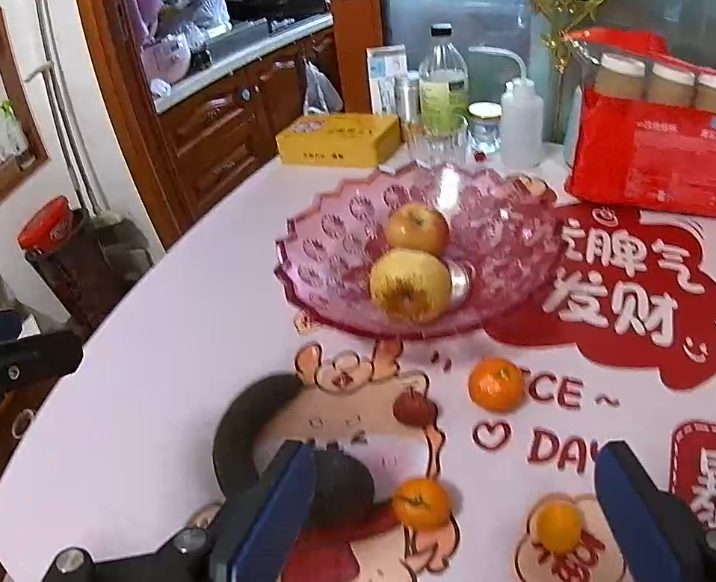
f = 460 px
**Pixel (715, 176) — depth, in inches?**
~17.3 in.

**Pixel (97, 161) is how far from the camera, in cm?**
~133.6 cm.

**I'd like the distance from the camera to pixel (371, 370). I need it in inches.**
~15.9 in.

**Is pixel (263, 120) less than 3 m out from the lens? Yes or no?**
Yes.

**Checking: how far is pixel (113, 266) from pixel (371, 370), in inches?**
~55.6 in.

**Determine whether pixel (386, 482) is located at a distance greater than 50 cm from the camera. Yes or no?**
No.

